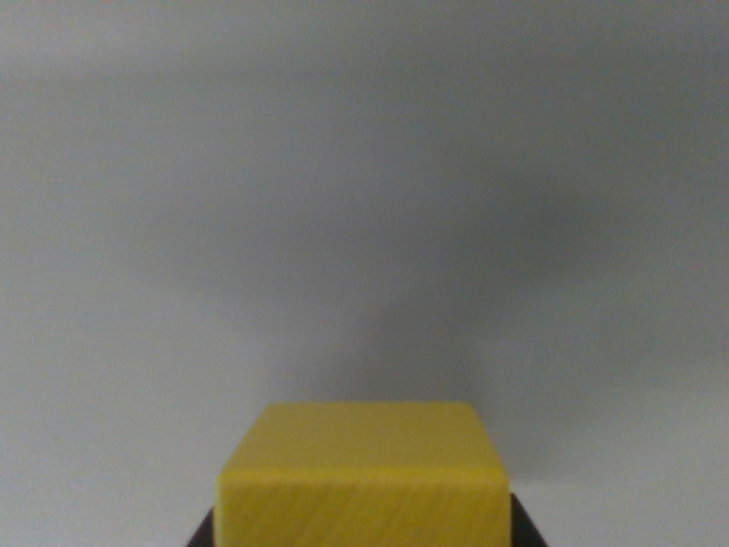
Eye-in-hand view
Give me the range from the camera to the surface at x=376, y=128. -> 16.1 cm
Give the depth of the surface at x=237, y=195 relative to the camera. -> 16.3 cm
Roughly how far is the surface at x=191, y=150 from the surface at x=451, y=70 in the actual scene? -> 6.3 cm
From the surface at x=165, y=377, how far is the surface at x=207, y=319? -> 1.7 cm
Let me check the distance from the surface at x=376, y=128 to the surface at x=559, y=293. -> 5.7 cm
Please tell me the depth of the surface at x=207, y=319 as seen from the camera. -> 16.6 cm
